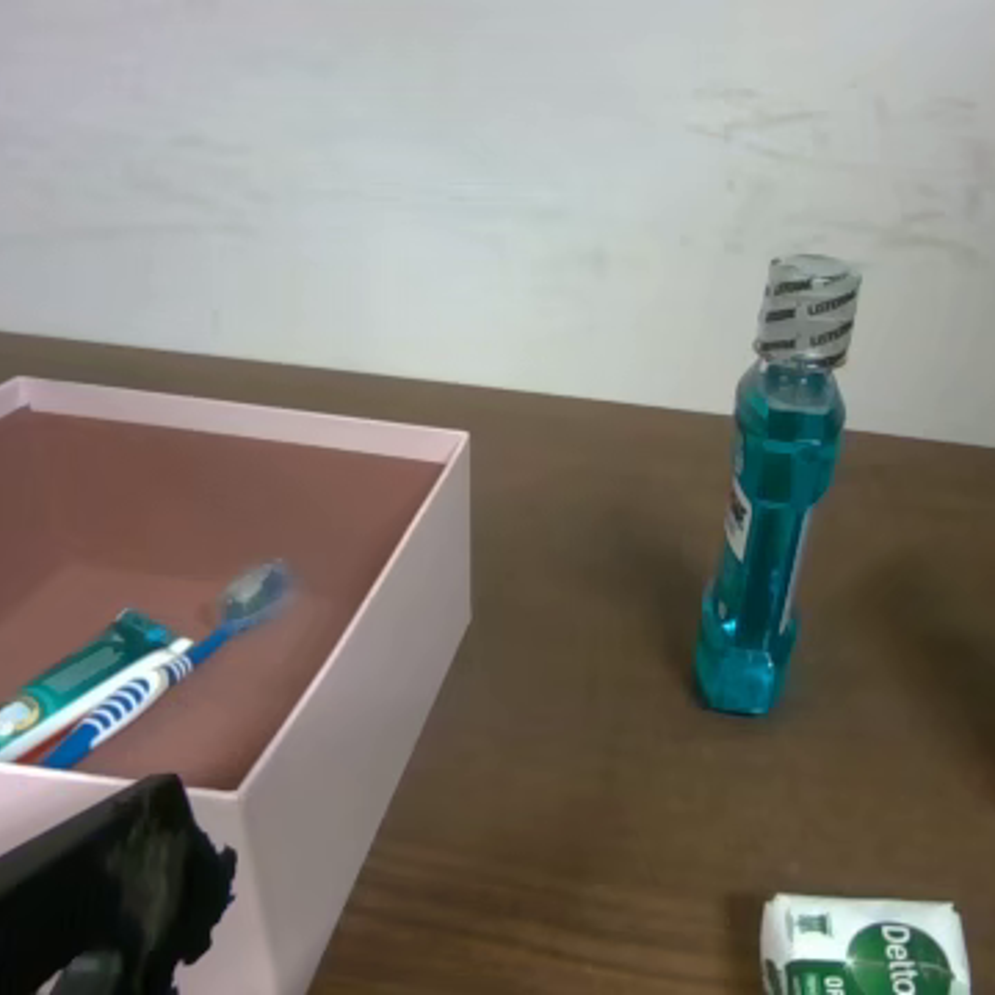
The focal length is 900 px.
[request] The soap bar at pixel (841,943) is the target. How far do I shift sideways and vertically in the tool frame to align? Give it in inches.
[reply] right: 2.3 in / down: 5.5 in
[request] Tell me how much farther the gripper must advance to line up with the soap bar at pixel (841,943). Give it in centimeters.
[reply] 9.8 cm
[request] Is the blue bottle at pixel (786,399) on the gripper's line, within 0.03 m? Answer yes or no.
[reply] no
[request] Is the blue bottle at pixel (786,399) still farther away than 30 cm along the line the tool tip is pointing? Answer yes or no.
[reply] no
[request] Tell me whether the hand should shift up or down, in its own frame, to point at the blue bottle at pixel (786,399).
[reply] down
